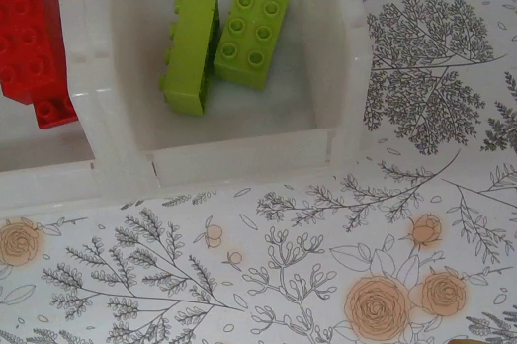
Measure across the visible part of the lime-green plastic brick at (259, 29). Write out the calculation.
True size ≈ 3.0 cm
Edges: (227, 21), (278, 35)
Size in the image = √((278 - 227)² + (35 - 21)²) = 53 px
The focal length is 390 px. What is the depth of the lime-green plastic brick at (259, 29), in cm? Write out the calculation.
Distance = focal length × true size / size in the image = 390 × 3.0 / 53 = 22.1 cm
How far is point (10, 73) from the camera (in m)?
0.199
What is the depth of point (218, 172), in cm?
20.1
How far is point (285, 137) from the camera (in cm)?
19.6
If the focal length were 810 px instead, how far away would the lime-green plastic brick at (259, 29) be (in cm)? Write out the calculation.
Distance = focal length × true size / size in the image = 810 × 3.0 / 53 = 45.8 cm
